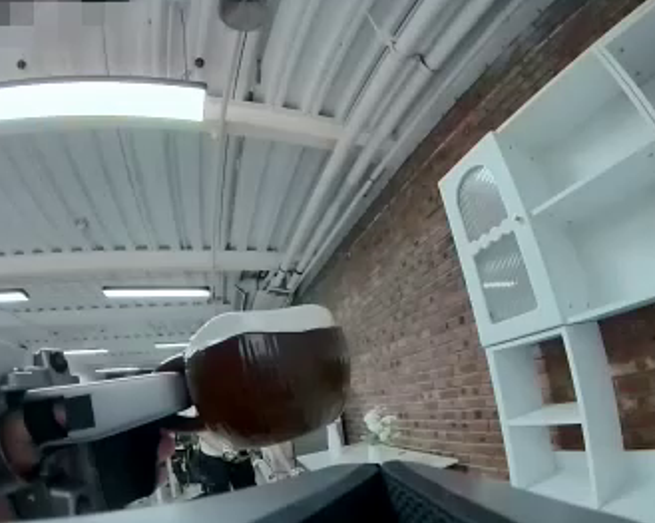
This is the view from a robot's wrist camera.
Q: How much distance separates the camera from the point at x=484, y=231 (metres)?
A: 0.902 m.
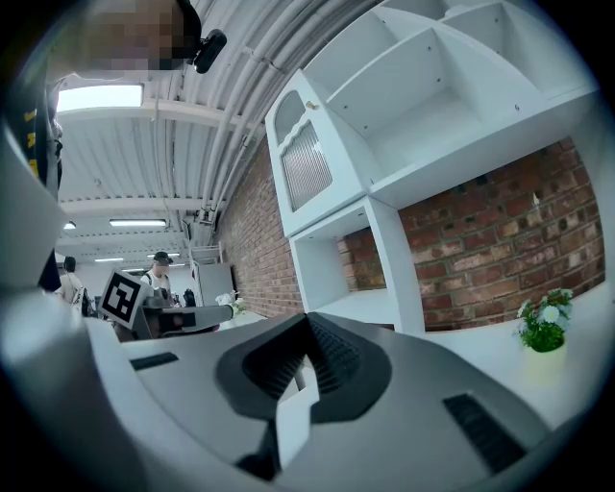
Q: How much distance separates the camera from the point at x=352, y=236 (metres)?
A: 0.658 m.
